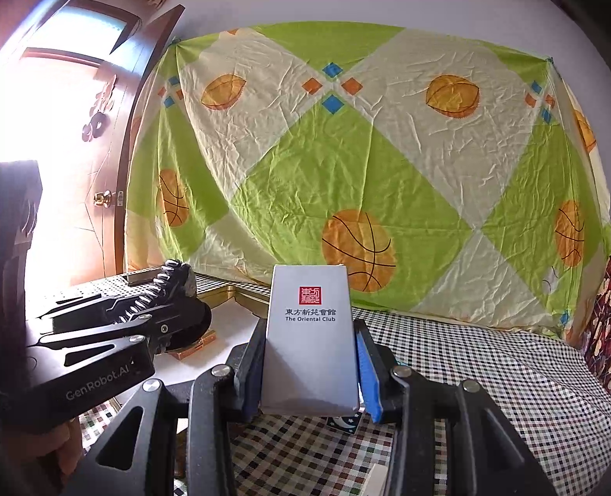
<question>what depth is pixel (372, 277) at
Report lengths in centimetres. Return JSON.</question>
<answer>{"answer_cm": 45.8}</answer>
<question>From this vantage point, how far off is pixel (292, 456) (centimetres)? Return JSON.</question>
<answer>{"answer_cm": 14.1}</answer>
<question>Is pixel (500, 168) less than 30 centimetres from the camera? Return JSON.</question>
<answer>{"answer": false}</answer>
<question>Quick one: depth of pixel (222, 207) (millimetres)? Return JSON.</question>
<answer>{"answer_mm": 568}</answer>
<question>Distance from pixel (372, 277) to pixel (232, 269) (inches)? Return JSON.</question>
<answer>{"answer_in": 13.3}</answer>
